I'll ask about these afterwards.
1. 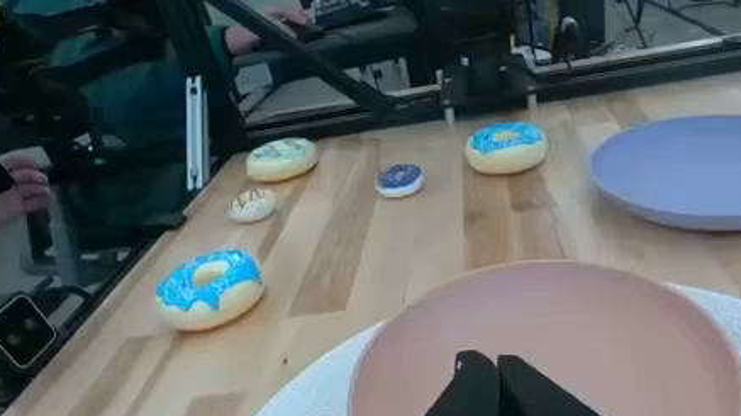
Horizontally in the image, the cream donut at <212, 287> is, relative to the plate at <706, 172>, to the left.
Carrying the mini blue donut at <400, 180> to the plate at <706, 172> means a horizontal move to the right in the frame.
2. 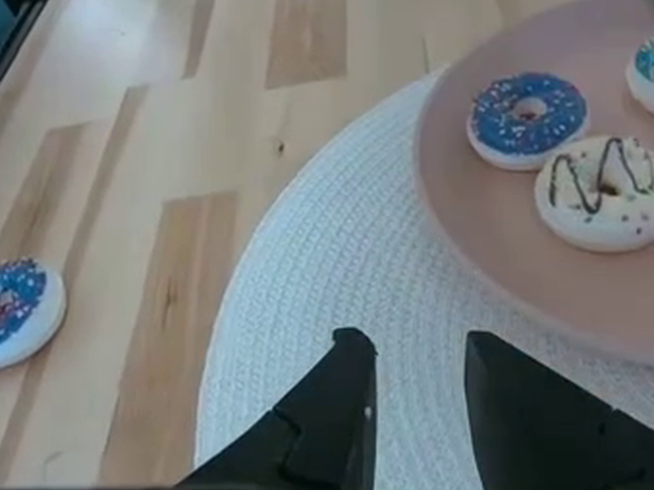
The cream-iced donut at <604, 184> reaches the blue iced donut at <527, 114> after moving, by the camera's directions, 20 mm to the left, 32 mm up and 29 mm forward.
